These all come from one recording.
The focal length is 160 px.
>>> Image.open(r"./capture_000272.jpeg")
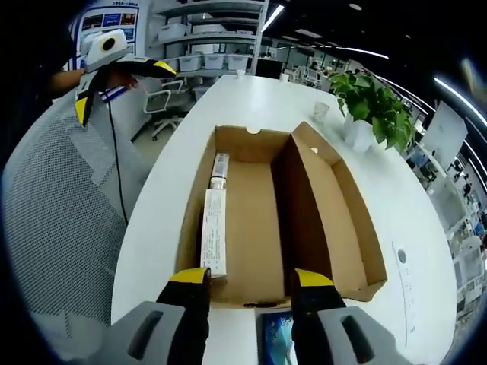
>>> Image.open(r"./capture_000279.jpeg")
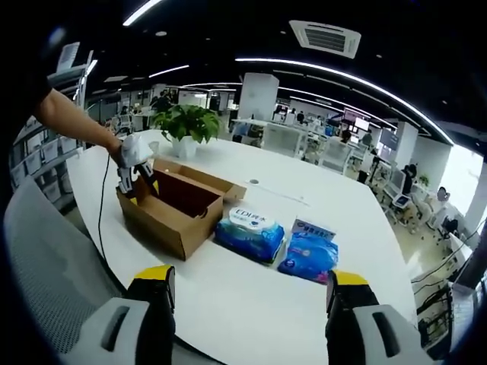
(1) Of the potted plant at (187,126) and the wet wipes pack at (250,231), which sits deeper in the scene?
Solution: The potted plant, by depth.
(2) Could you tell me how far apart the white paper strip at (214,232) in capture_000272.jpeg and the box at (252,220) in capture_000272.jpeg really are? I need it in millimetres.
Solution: About 99 millimeters apart.
